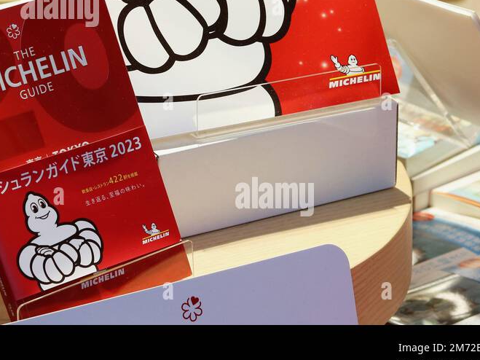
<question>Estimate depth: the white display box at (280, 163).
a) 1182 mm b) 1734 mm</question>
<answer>a</answer>
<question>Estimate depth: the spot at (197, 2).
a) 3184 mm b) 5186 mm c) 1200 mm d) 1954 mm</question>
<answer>c</answer>
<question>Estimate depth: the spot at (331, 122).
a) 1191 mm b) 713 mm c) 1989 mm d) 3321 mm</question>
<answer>a</answer>
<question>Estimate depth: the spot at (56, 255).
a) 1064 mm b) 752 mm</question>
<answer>a</answer>
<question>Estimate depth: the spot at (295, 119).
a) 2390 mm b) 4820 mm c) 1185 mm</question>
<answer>c</answer>
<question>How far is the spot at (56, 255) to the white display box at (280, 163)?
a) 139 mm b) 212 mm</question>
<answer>b</answer>
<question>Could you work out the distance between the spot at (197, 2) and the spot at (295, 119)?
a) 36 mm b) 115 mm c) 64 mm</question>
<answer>b</answer>
